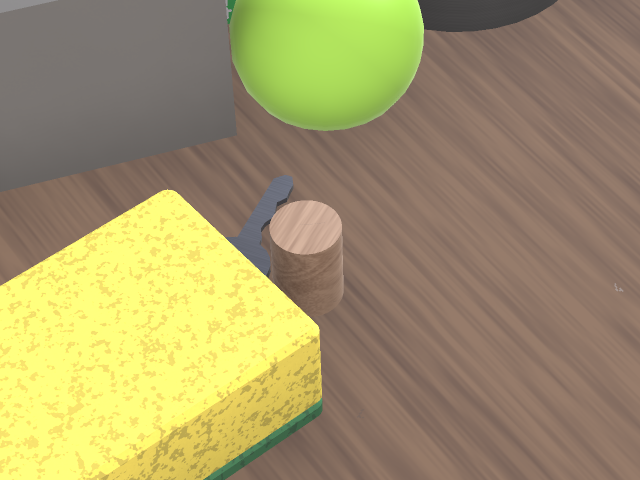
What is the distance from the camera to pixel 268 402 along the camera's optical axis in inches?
20.38

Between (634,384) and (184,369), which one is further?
(634,384)

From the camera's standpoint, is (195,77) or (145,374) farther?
(195,77)

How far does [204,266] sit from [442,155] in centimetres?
11.7

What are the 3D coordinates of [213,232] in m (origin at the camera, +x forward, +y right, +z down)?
(0.538, -0.031, -0.002)

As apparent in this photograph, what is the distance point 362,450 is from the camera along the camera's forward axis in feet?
1.75

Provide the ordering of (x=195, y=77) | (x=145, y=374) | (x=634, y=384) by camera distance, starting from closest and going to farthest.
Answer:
(x=145, y=374)
(x=634, y=384)
(x=195, y=77)

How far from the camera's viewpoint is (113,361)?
19.97 inches

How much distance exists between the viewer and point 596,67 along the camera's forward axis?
25.12 inches

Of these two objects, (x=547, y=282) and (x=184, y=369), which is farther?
(x=547, y=282)

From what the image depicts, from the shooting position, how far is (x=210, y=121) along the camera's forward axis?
2.008 ft

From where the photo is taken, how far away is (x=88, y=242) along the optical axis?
21.12 inches

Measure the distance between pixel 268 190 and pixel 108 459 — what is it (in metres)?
0.14

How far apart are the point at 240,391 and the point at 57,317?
2.27 inches

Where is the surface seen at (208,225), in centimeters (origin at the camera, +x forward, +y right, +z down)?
(54.0, -3.3, -0.4)

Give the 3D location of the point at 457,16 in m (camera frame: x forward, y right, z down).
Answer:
(0.646, 0.048, -0.079)

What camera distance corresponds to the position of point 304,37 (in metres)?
0.58

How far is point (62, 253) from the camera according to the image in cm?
53.4

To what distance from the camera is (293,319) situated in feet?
1.69

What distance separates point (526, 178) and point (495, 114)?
0.03 m

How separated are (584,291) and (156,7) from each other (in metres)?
0.16

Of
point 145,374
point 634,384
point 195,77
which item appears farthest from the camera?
point 195,77

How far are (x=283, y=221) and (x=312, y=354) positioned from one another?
5.3cm
